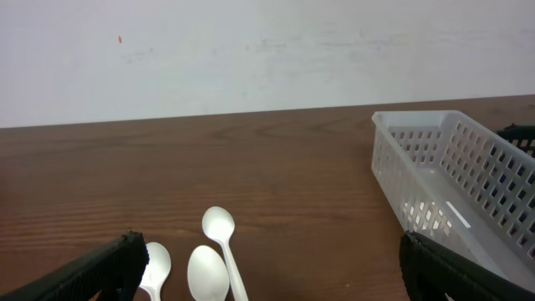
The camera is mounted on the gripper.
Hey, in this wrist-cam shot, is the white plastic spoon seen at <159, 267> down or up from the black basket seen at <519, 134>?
down

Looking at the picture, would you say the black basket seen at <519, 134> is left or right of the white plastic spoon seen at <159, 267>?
right

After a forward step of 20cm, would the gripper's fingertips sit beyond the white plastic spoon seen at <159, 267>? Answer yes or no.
yes

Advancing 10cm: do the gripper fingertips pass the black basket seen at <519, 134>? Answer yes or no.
no

